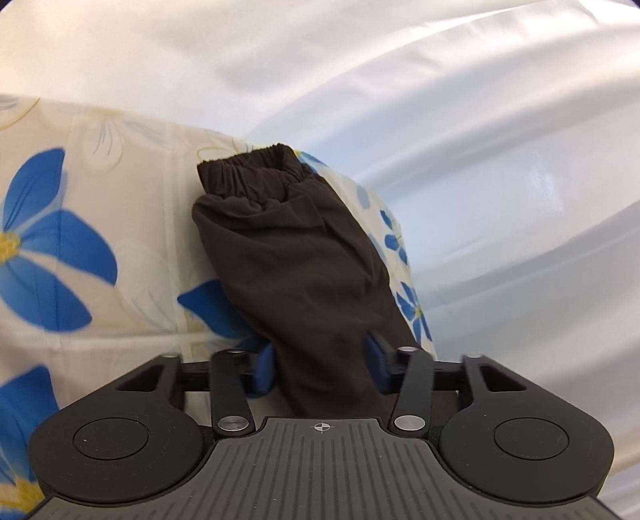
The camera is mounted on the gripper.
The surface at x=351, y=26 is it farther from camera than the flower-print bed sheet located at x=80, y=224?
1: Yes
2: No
1

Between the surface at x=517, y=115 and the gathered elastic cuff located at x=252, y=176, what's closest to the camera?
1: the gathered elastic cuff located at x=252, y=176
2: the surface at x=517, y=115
1

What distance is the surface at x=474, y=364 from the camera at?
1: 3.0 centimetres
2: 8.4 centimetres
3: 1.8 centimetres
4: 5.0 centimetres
2

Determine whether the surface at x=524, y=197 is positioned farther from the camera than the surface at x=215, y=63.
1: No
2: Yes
2

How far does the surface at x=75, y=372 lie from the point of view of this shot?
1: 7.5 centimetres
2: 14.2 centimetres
1

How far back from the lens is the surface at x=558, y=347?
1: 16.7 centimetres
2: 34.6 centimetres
2

